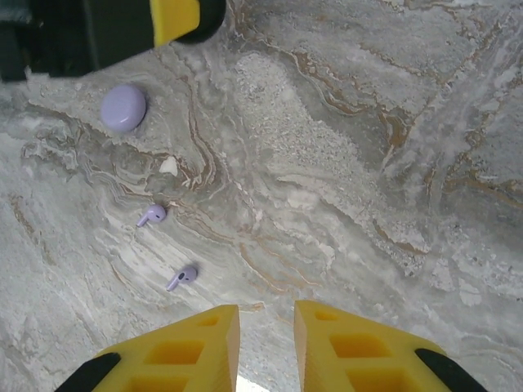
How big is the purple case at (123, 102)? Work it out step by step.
Actual size ≈ 4.9 cm
Edges: (123, 84), (123, 132)
Size in the image = 132 - 84 = 48 px
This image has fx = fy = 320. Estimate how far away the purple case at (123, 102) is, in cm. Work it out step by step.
Distance = focal length * actual size / size in the image = 320 * 4.9 / 48 = 32.7 cm
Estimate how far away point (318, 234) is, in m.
0.238
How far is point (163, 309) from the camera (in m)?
0.272
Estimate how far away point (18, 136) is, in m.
0.395
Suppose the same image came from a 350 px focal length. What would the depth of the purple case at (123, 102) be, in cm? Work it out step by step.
Distance = focal length * actual size / size in the image = 350 * 4.9 / 48 = 35.7 cm
